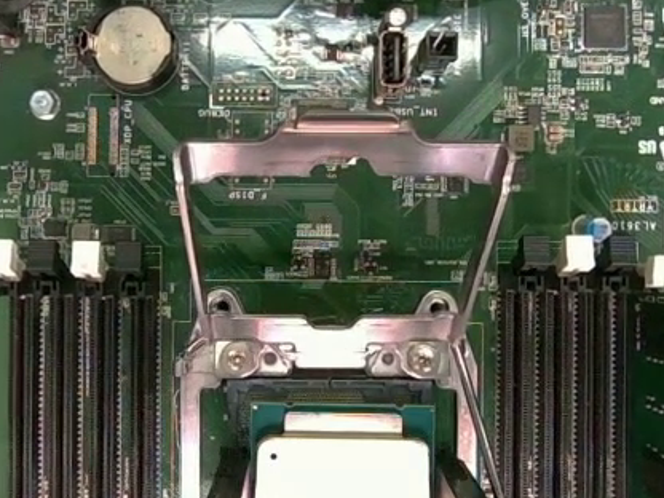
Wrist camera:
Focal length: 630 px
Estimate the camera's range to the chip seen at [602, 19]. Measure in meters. 0.165 metres
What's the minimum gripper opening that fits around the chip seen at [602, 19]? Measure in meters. 0.011 metres
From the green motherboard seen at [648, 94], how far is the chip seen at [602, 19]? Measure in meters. 0.023 metres
